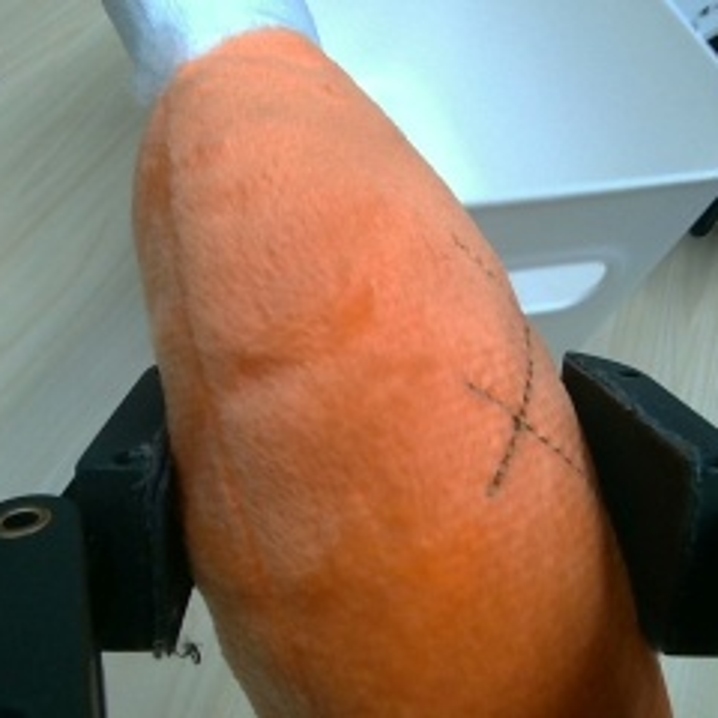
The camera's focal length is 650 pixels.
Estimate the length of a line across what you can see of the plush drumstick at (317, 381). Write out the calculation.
Physical size ≈ 4.5 cm
Edges: (171, 430), (520, 314)
Size in the image = √((520 - 171)² + (430 - 314)²) = 368 px
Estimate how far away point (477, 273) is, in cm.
7.9
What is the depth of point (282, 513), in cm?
6.9
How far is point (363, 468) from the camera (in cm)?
6.8
